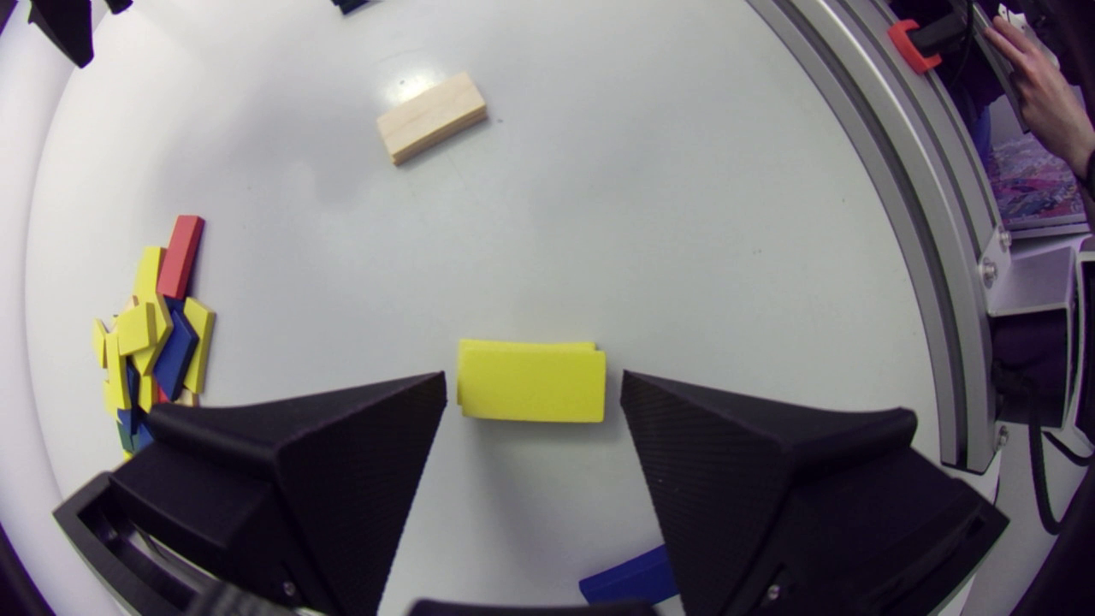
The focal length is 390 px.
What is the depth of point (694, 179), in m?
0.131
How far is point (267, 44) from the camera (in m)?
0.153
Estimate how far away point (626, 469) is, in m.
0.121
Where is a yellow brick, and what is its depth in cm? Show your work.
Location: (526, 386)
Opposite edges: (457, 383), (604, 385)
Apparent size = sqrt((604 - 457)^2 + (385 - 383)^2) = 147 px
True size ≈ 4.5 cm
Distance = focal length * true size / apparent size = 390 * 4.5 / 147 = 11.9 cm
